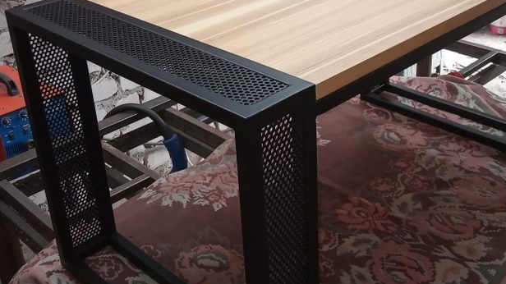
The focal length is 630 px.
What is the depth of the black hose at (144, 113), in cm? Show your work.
Opposite edges: (109, 110), (174, 133)
Physical size: about 21.9 cm
Apparent size = sqrt((174 - 109)^2 + (133 - 110)^2) = 69 px
Depth = focal length * physical size / apparent size = 630 * 21.9 / 69 = 200.0 cm
